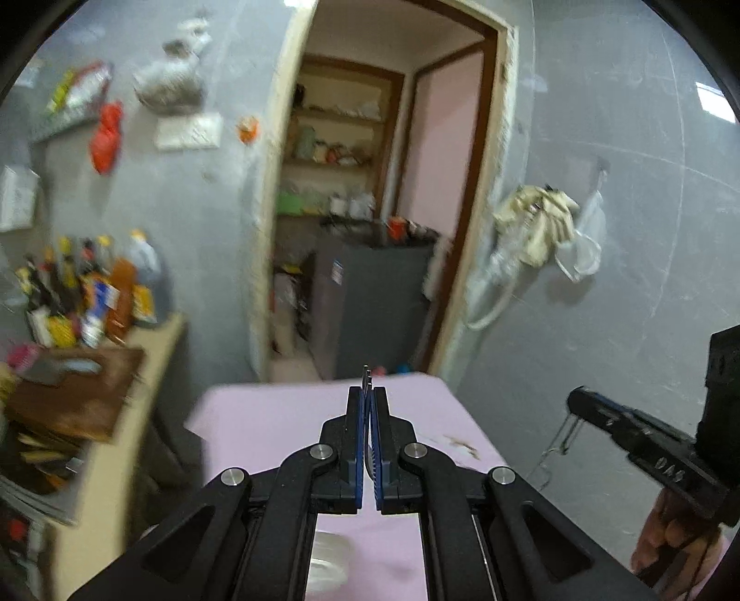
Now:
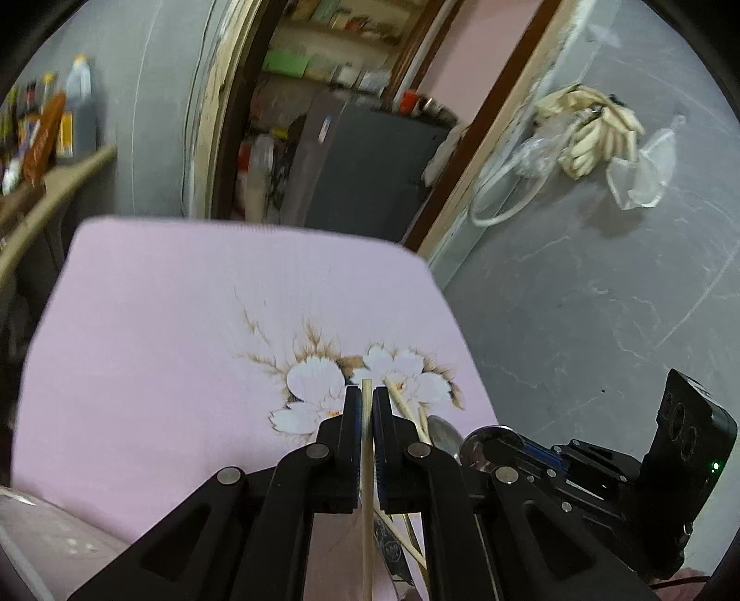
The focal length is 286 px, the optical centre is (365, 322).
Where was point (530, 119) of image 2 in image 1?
[493, 229]
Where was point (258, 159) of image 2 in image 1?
[281, 298]
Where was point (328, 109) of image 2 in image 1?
[335, 252]
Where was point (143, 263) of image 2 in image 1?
[278, 417]
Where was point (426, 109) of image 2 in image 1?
[413, 234]
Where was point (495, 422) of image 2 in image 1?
[502, 462]
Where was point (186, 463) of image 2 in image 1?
hidden
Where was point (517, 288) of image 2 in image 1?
[515, 366]
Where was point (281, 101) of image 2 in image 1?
[287, 240]
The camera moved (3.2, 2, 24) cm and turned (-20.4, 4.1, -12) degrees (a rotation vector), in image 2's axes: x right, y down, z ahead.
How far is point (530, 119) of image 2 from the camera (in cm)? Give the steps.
Same point in image 1: (493, 229)
Lens distortion: too large to triangulate
Estimated depth ≈ 51.9 cm
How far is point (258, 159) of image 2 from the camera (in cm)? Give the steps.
Same point in image 1: (281, 298)
Lens distortion: too large to triangulate
Estimated depth ≈ 123.0 cm
